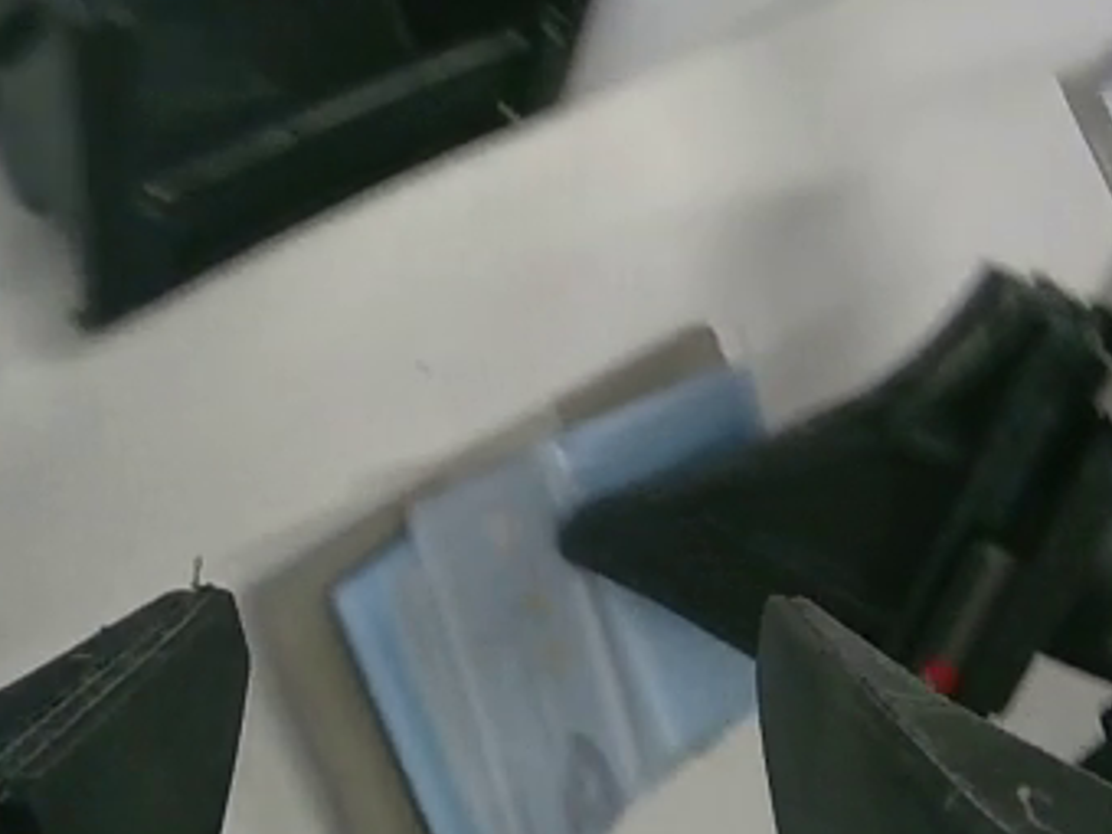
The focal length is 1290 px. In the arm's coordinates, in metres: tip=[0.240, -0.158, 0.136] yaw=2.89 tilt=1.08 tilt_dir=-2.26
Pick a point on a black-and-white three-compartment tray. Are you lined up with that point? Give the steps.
Black-and-white three-compartment tray: pixel (328, 112)
Spot straight below the gripper: (110, 567)
Gap right in the image ~ 0.022 m
Gap up in the image ~ 0.083 m
Image right, in the arm's axes = (cos(yaw), sin(yaw)) = (cos(2.89), sin(2.89)) = (-0.969, 0.249)
Image up, in the arm's axes = (-sin(yaw), cos(yaw)) = (-0.249, -0.969)
Move = gap right * image right + gap up * image up = 0.022 * (-0.969, 0.249) + 0.083 * (-0.249, -0.969) = (-0.042, -0.075) m
New position = tip + move = (0.240, -0.158) + (-0.042, -0.075) = (0.198, -0.233) m
Distance to move = sqrt((-0.042)**2 + (-0.075)**2) = 0.086 m
Lined up (within 0.02 m)? 0.086 >= 0.02, so no
